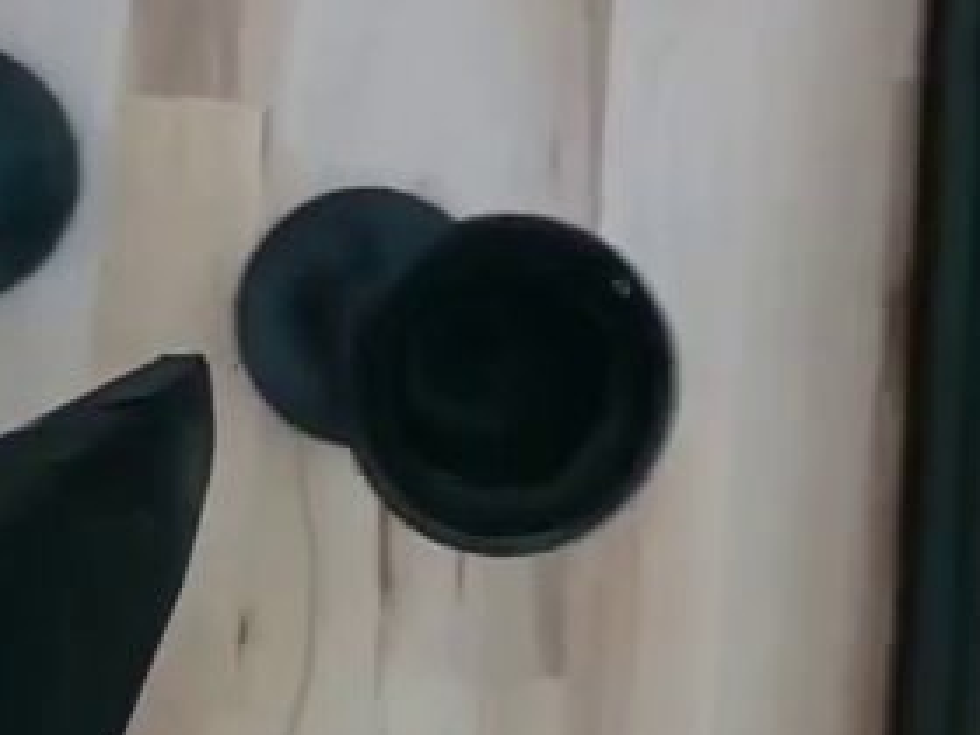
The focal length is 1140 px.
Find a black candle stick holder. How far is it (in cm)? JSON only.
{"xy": [453, 337], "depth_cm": 11.1}
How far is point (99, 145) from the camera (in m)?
0.294
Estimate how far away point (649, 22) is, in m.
0.322
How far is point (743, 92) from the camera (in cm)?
32.5
